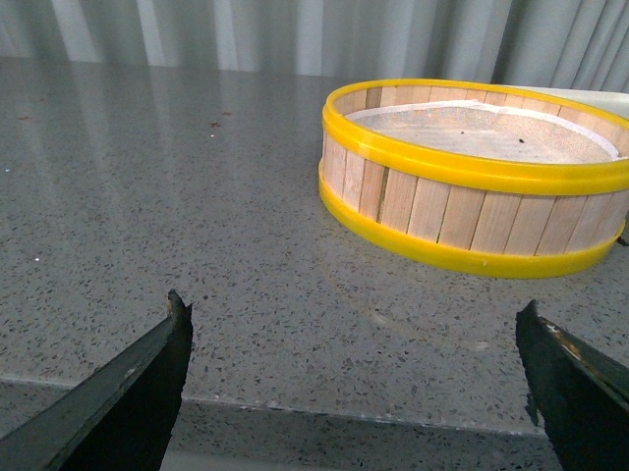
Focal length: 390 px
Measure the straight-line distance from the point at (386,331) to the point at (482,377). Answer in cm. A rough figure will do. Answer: around 4 centimeters
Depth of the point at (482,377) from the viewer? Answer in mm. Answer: around 166 millimeters
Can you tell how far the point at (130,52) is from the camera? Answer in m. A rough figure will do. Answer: around 0.74 meters
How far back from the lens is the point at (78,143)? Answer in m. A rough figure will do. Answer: around 0.38 meters
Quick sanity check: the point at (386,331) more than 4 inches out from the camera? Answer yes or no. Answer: yes
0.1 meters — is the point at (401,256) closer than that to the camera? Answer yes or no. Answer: no
